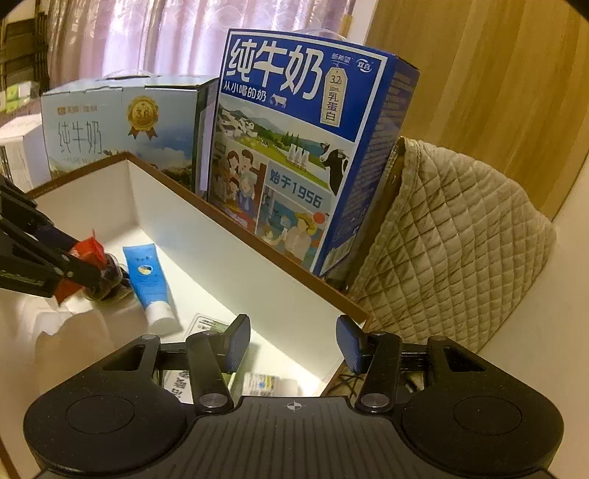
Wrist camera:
What distance is the packet at x=88, y=248 from the camera at?
[A] 7.0 inches
[B] 12.6 inches
[C] 22.7 inches
A
Tell me the distance from the viewpoint to the spot at x=452, y=138.
[A] 8.9 inches
[B] 21.0 inches
[C] 13.7 inches
C
between the quilted beige cover at x=452, y=240 and the spot at x=207, y=404 which is further from camera
[A] the spot at x=207, y=404
[B] the quilted beige cover at x=452, y=240
B
In terms of distance from the camera, does the spot at x=165, y=294 exceed the spot at x=220, y=385?
[A] Yes
[B] No
A
Find the depth of the spot at x=146, y=147.
[A] 11.8 inches
[B] 1.7 inches
[C] 6.1 inches
[D] 3.2 inches
A
Give me the range from the camera to the spot at x=270, y=471.
[A] 0.7 inches
[B] 1.5 inches
[C] 1.0 inches
B
Find out if the spot at x=119, y=129 is farther than 6 inches from the camera
[A] Yes
[B] No
A
